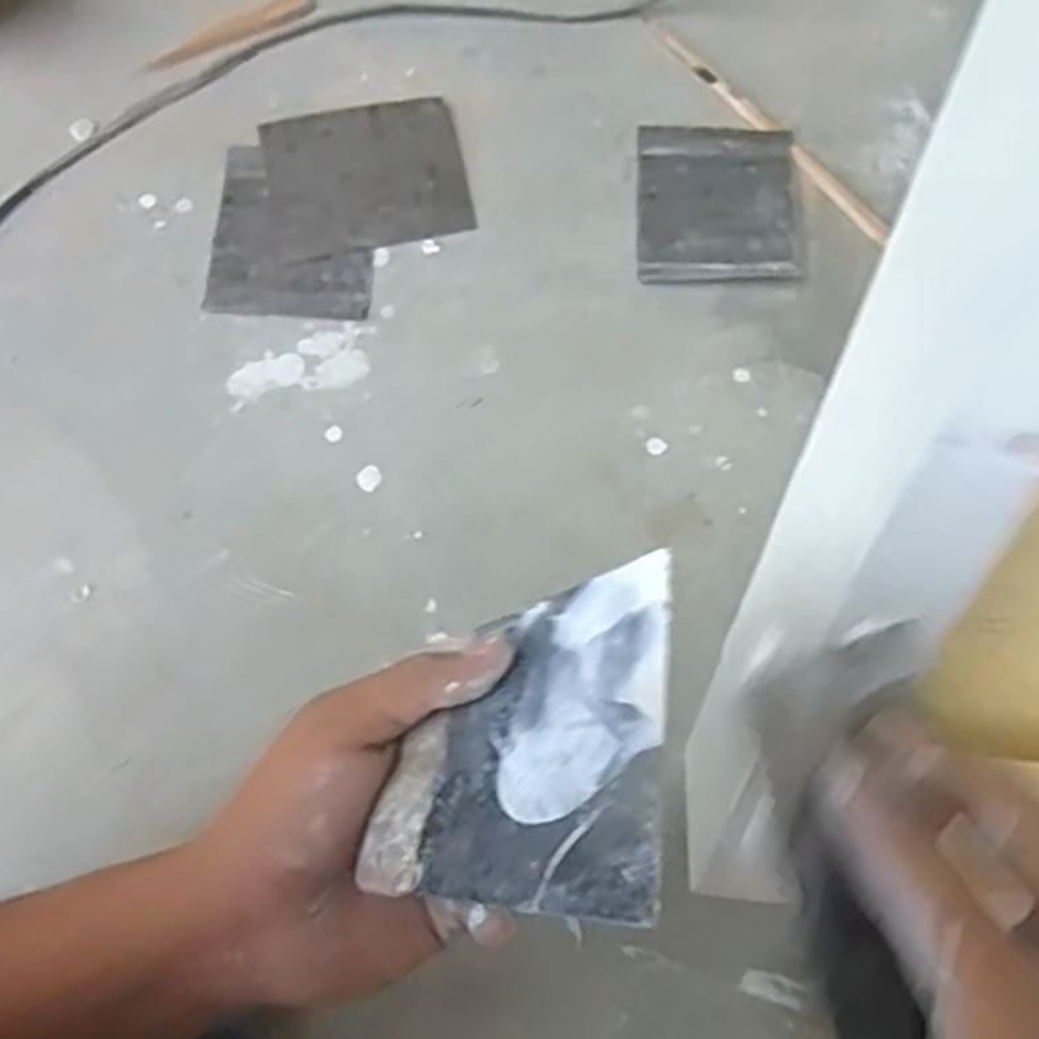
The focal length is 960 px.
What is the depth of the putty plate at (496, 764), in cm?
28.3
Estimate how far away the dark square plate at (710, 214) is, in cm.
69.3
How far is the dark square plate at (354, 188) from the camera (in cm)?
69.2
